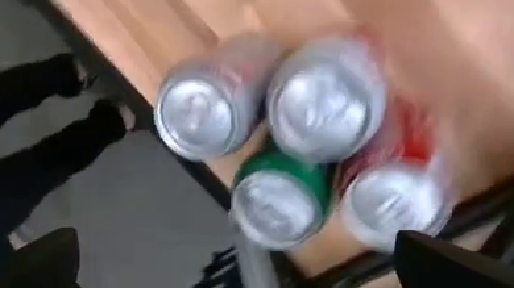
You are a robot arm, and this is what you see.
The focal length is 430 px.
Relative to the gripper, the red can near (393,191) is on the right.
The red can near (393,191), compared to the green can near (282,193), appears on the right side in the image.
